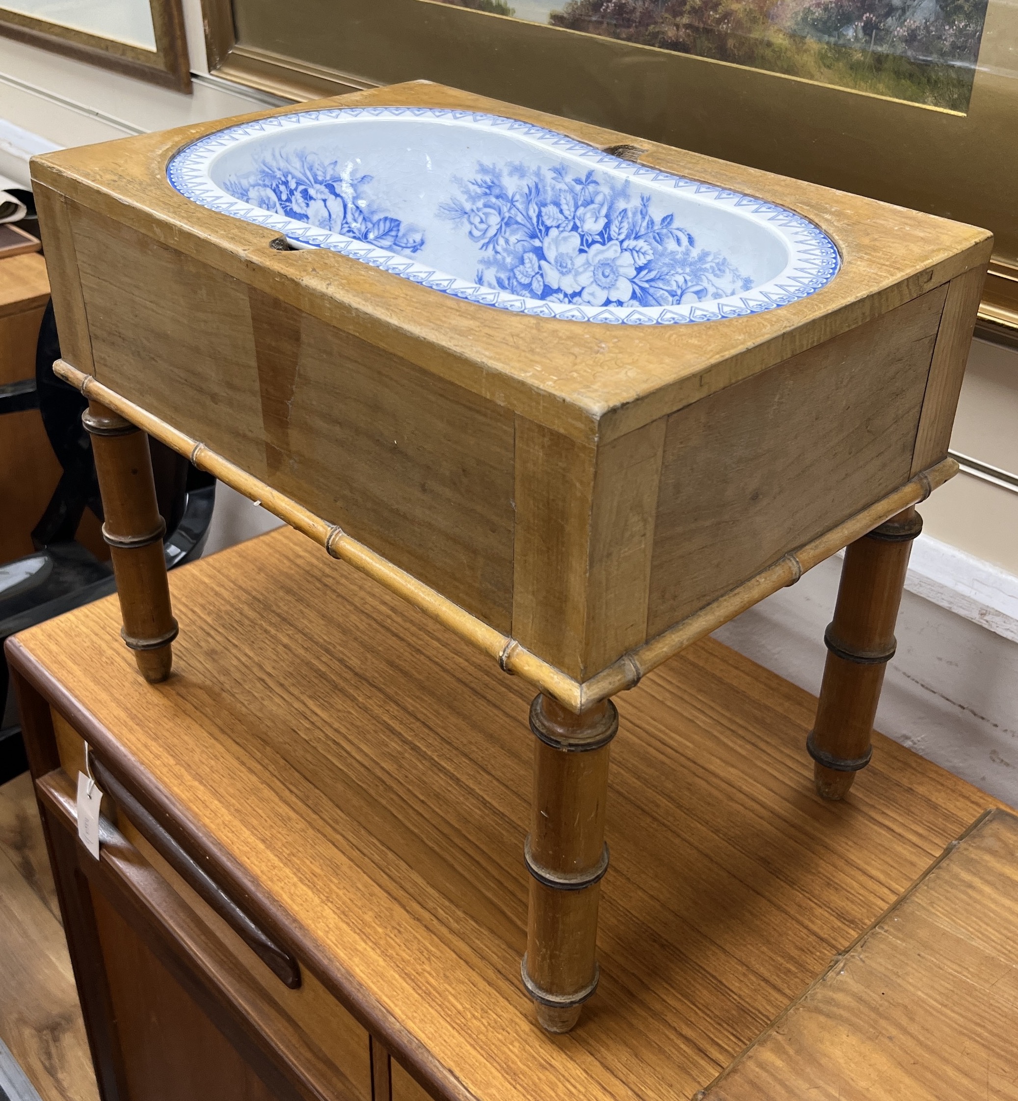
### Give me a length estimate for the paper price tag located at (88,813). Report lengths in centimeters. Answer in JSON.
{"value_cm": 6.0}

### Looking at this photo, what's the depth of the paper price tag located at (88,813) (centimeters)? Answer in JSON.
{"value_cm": 120.2}

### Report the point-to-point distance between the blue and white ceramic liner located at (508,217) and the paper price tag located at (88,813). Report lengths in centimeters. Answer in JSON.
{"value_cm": 50.0}

